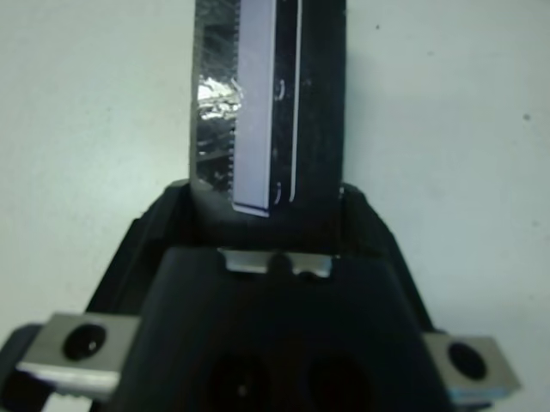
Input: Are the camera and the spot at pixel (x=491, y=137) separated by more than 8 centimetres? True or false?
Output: true
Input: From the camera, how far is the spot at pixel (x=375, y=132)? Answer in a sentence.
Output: Judging by eye, the spot at pixel (x=375, y=132) is 14.9 centimetres from the camera.
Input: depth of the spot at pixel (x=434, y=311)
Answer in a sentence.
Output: The z-distance from the camera to the spot at pixel (x=434, y=311) is 13.2 centimetres.
